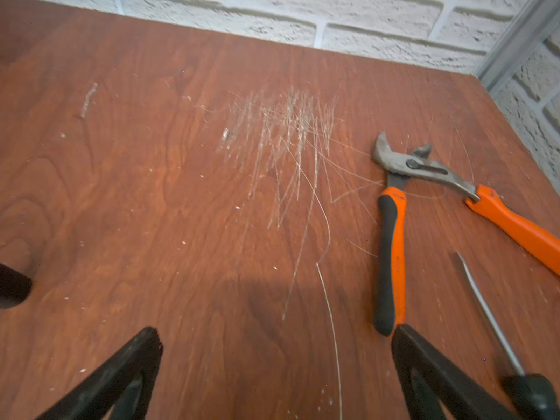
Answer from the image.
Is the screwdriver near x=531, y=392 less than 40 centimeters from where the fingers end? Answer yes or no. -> yes
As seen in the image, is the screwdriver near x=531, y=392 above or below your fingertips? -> below
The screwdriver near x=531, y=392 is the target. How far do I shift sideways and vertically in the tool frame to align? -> 14.3 centimeters right, then 6.0 centimeters down
